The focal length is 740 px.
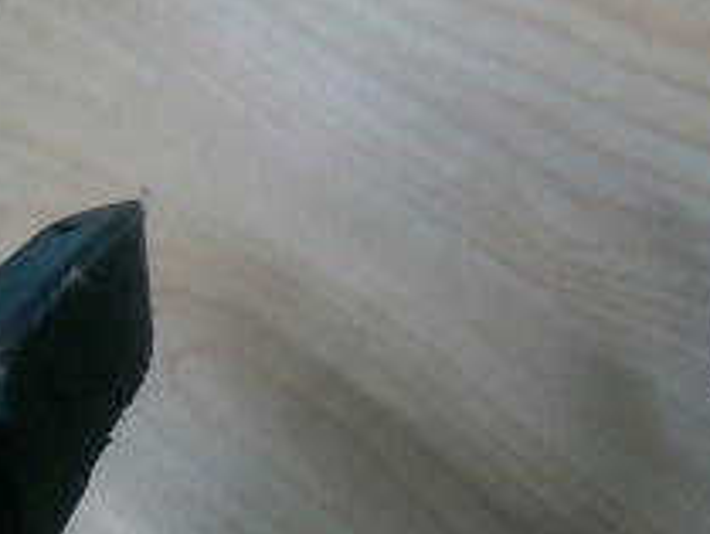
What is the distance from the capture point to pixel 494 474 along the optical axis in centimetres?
12.0

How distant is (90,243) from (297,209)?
60 millimetres

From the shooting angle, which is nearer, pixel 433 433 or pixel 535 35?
pixel 433 433

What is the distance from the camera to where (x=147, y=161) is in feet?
0.481

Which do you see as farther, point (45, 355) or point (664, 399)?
point (664, 399)

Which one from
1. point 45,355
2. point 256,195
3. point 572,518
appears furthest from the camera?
point 256,195

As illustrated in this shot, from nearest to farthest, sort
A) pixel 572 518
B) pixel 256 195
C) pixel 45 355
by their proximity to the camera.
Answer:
1. pixel 45 355
2. pixel 572 518
3. pixel 256 195

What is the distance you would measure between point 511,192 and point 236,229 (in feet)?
0.170

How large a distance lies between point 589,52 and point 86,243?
0.342 ft

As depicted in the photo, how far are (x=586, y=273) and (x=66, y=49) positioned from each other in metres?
0.118

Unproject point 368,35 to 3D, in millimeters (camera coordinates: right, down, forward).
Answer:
(3, -48, 150)

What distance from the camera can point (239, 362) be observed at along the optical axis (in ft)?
0.431

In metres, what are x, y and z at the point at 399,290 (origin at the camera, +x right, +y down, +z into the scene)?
(0.008, 0.004, 0.132)

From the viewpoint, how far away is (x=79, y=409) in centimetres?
7.9

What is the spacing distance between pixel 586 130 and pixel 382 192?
0.040 metres

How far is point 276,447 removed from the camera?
0.126 meters

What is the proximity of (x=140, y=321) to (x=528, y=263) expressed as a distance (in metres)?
0.068

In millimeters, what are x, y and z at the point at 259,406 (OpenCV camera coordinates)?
(-16, 24, 128)

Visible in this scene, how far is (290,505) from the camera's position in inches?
4.83

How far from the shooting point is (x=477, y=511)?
4.68 inches

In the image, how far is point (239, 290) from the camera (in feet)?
0.444

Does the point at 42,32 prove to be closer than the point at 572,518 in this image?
No

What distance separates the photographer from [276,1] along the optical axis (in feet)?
0.510
